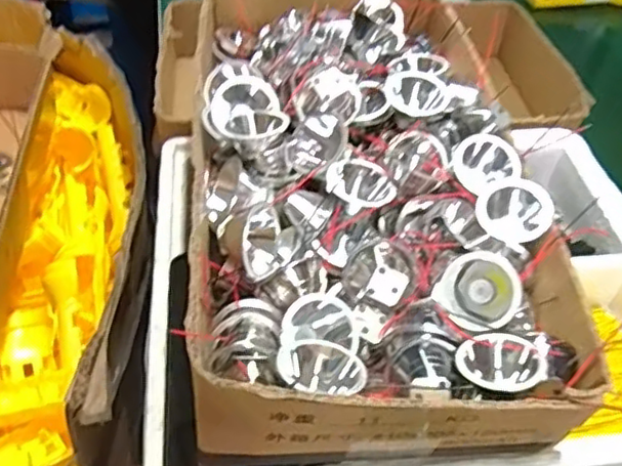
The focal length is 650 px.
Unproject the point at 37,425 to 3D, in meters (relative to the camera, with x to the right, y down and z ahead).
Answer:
(-0.204, 0.144, 0.494)

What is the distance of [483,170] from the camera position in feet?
1.450

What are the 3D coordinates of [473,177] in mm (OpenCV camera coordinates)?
(114, -38, 447)

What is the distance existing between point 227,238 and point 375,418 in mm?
138

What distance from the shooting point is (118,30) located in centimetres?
163.3

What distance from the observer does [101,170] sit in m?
0.671

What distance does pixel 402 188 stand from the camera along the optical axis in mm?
427

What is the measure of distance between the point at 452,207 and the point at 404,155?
0.049 meters

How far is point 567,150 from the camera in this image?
22.99 inches

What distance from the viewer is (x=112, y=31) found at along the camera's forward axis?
163.2cm

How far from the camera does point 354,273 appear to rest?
1.295 ft

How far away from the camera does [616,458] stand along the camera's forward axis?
0.383 meters

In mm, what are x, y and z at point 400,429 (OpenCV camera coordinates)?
(45, 99, 324)

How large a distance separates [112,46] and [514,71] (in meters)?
1.213

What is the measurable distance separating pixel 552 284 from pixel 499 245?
1.61 inches

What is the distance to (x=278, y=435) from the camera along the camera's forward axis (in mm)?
323

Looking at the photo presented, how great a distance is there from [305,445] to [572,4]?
32.82 inches

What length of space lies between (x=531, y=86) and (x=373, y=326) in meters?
0.443
